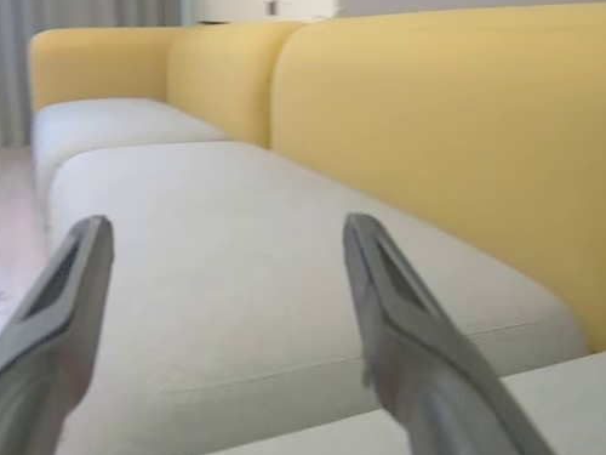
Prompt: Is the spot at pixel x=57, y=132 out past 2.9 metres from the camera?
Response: no

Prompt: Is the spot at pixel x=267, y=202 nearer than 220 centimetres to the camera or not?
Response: yes

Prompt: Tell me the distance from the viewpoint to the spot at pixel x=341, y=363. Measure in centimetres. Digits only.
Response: 60.1

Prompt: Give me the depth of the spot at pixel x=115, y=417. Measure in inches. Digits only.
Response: 21.4

